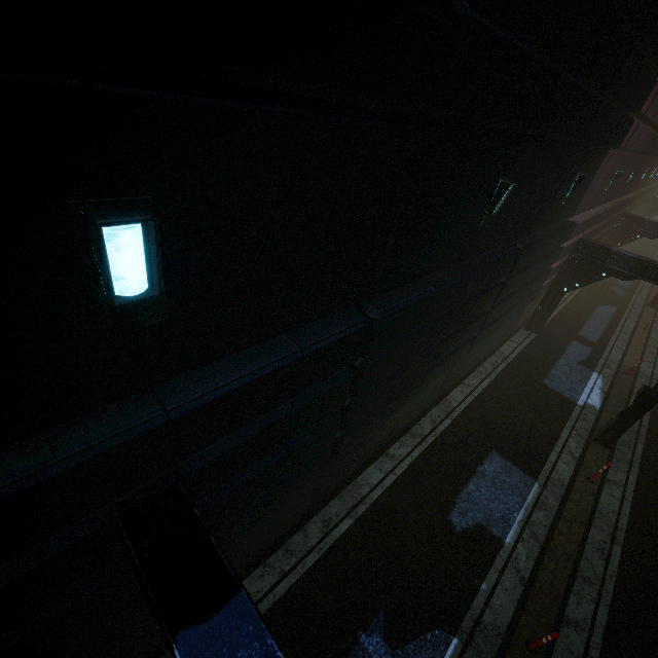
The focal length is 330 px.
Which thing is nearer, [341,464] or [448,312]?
[448,312]

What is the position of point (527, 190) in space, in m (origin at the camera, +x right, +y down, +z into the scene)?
(4.18, -2.90, 6.91)

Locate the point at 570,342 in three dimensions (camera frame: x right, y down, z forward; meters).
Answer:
(12.25, 0.71, 16.72)

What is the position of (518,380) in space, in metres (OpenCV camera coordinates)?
(7.81, 2.14, 13.54)

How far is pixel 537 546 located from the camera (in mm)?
8289

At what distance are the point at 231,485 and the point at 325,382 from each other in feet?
5.94

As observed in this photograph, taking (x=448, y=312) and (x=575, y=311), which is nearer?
(x=448, y=312)

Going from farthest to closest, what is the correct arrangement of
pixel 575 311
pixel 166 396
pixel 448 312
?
pixel 575 311
pixel 448 312
pixel 166 396

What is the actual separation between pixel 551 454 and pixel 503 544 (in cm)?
405

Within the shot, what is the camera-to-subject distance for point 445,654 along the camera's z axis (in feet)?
20.8

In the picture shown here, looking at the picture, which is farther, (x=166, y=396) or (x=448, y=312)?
(x=448, y=312)

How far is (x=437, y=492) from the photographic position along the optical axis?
29.5ft

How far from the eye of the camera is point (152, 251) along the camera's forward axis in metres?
2.11

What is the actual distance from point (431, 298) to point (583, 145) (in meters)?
6.40

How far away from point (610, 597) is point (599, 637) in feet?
3.45

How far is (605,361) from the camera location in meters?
15.8

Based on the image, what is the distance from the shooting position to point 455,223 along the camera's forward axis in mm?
5289

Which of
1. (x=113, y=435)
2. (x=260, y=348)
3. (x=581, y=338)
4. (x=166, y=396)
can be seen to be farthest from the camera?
(x=581, y=338)

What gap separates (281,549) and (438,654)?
11.8ft

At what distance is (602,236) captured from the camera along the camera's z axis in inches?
844

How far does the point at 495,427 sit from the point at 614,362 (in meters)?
9.50

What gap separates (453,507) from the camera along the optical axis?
28.7 ft

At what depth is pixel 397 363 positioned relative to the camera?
6.20 m
